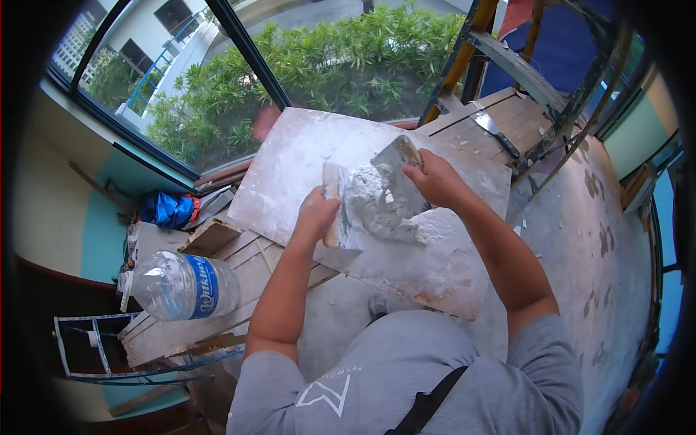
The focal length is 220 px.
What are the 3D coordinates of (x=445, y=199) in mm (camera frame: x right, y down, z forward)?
(147, -32, 331)

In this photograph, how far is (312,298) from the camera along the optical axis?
4.489ft

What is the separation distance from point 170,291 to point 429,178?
0.52 metres

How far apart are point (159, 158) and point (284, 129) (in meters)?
1.48

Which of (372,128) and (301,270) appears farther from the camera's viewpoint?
(372,128)

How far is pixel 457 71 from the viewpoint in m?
0.57

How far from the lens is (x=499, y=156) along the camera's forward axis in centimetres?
52.3

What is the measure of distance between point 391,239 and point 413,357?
0.29 metres

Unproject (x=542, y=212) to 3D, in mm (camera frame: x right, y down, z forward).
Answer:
(1467, -53, 1253)

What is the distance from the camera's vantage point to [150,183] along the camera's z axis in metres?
1.36

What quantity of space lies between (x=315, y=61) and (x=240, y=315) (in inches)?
76.08

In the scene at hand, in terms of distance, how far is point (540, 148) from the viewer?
40.1cm

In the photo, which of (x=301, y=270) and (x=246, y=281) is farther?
(x=246, y=281)

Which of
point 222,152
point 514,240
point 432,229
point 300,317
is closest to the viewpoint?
point 514,240

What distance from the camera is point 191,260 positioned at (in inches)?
16.00

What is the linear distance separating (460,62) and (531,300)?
2.339 feet

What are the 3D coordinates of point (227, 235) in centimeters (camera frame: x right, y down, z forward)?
(-37.9, 4.7, 59.6)

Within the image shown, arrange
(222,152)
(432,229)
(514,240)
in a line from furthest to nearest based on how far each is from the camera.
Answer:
1. (222,152)
2. (432,229)
3. (514,240)

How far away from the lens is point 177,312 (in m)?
0.32

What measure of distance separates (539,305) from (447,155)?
44.5 centimetres

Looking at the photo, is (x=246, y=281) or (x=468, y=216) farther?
(x=246, y=281)

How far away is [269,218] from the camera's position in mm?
587

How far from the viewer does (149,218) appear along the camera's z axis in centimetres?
145.3
